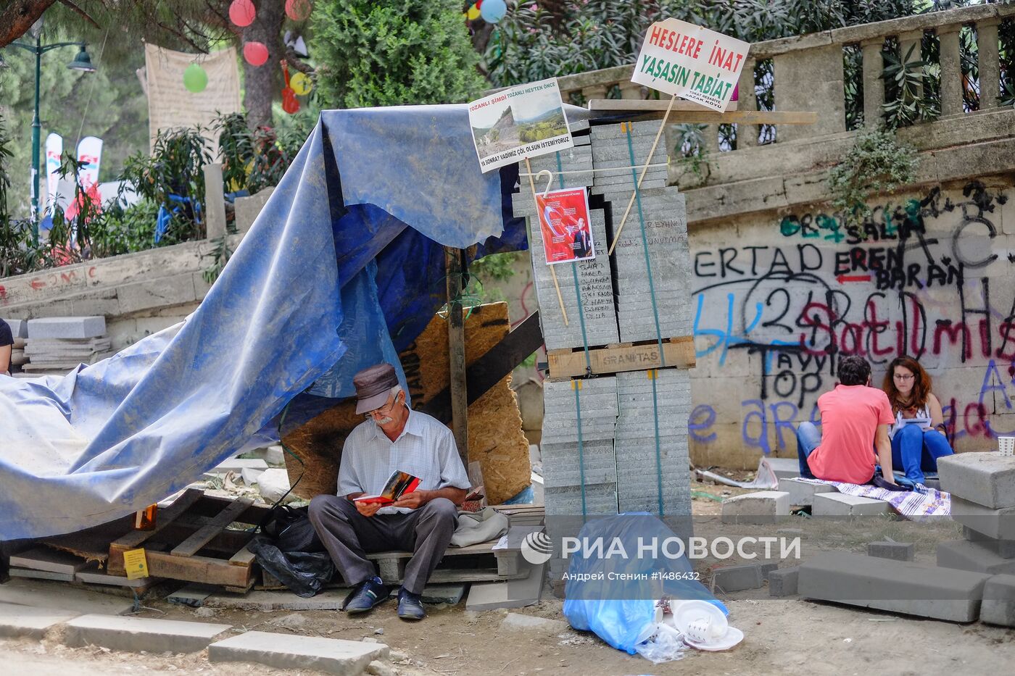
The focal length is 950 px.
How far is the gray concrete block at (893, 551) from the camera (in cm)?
504.7
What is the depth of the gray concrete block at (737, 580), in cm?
509.8
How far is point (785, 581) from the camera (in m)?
4.918
